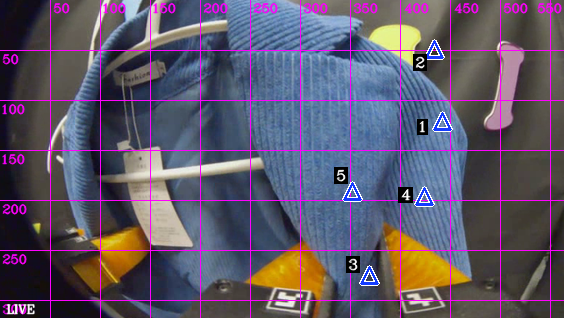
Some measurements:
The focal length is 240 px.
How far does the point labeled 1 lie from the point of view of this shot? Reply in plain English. In camera coordinates, the point labeled 1 has a depth of 4.0 inches.
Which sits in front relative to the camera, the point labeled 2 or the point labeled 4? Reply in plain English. Of the point labeled 2 and the point labeled 4, the shallower in depth is the point labeled 4.
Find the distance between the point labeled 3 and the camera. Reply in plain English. The point labeled 3 appears at a camera distance of 3.9 inches.
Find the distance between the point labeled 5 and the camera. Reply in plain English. The point labeled 5 sits 3.7 inches from the camera.
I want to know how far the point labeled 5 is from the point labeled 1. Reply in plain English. A straight line from the point labeled 5 to the point labeled 1 would be 2.6 inches long.
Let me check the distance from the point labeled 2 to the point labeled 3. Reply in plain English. The real-world distance between the point labeled 2 and the point labeled 3 is approximately 23.1 inches.
